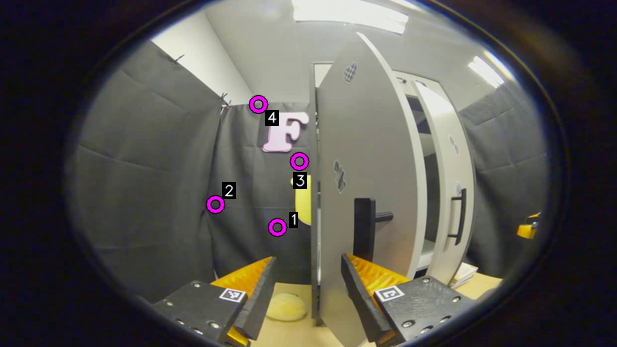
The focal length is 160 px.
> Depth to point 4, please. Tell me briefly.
The z-distance from the camera to point 4 is 0.455 m.
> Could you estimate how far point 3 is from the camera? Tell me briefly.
Along the camera's viewing axis, point 3 is 0.444 m out.
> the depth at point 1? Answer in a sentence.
The estimated depth of point 1 from the camera is 0.407 m.
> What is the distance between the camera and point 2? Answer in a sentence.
Relative to the camera, point 2 sits at a depth of 0.379 m.
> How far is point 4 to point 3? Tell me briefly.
From point 4 to point 3 it is 0.254 m.
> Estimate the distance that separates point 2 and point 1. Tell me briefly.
distance from point 2 to point 1 is roughly 0.188 m
